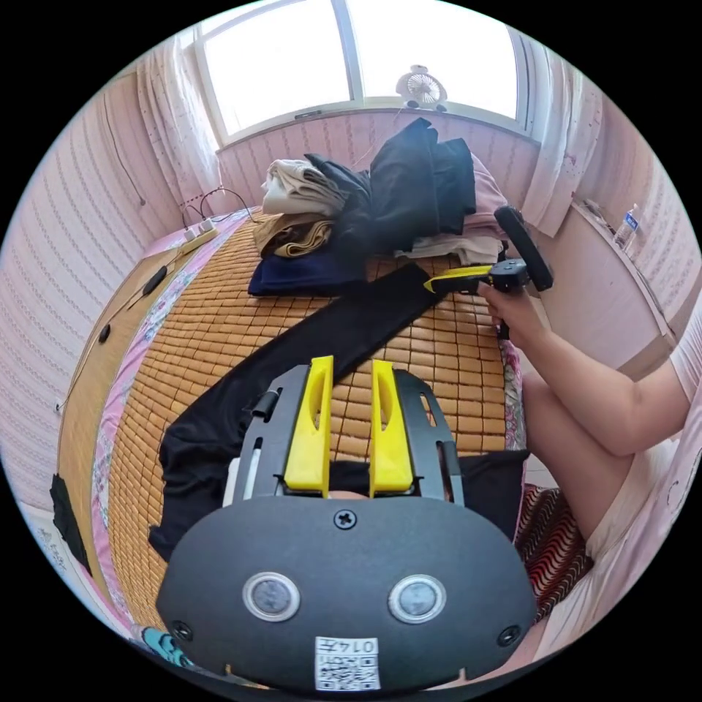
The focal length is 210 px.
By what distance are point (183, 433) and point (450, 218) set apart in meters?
0.673

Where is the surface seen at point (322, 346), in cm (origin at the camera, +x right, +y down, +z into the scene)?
(-5.9, -1.9, 36.7)

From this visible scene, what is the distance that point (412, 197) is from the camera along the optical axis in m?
0.324

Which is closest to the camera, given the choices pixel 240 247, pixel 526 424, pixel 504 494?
pixel 504 494

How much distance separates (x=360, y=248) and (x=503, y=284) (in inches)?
11.22

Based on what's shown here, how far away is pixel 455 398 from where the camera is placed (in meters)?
0.307

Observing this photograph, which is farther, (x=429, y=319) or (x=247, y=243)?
(x=247, y=243)

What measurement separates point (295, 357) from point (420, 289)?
28.8cm

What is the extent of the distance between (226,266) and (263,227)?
18.6 cm

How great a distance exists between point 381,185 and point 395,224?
0.455 ft

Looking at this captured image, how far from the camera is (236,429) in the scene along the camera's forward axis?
0.981 feet

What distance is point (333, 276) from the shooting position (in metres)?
0.402

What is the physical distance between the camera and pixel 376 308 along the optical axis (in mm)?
396

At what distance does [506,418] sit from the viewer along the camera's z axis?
0.926 feet

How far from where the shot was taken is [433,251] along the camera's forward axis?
435mm

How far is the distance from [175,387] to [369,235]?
0.554 meters

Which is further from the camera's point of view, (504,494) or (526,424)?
(526,424)

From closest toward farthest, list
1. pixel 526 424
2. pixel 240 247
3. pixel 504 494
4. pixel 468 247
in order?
pixel 504 494
pixel 526 424
pixel 468 247
pixel 240 247

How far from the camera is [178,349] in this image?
0.430m

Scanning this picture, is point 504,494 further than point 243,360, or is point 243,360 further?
point 243,360

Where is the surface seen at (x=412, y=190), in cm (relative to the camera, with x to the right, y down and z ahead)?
(11.4, -33.0, 32.0)

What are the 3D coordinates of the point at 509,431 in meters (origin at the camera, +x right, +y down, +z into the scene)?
(0.256, 0.122, 0.273)

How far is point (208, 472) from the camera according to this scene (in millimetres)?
270
